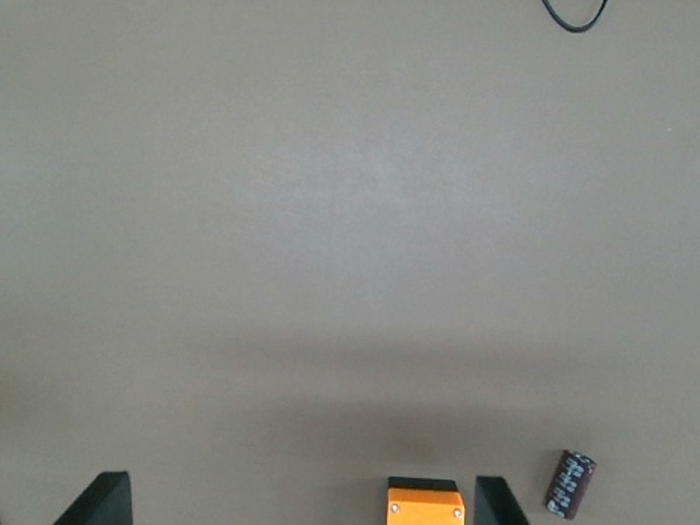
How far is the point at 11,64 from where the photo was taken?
61.6 centimetres

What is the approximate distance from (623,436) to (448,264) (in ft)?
0.826

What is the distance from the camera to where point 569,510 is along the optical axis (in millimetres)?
569

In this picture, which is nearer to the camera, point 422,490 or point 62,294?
point 422,490

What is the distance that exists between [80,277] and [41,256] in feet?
0.160

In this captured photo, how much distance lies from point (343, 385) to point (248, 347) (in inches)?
4.21

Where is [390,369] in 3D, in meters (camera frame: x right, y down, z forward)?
(0.042, 0.111, 0.603)

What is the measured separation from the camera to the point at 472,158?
593 millimetres

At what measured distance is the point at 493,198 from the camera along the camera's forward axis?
1.945 feet

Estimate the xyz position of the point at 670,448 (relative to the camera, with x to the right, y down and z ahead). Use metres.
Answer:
(0.327, 0.190, 0.590)

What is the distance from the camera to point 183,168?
609mm

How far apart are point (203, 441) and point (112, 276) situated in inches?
7.86

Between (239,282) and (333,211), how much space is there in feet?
0.401

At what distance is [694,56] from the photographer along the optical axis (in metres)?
0.579

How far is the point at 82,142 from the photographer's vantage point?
61.4 cm

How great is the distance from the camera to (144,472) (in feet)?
2.036

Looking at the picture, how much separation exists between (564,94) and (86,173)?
1.632ft

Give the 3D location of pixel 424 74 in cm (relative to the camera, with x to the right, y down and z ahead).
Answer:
(7.4, -18.8, 59.4)

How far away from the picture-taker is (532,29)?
58.7 centimetres
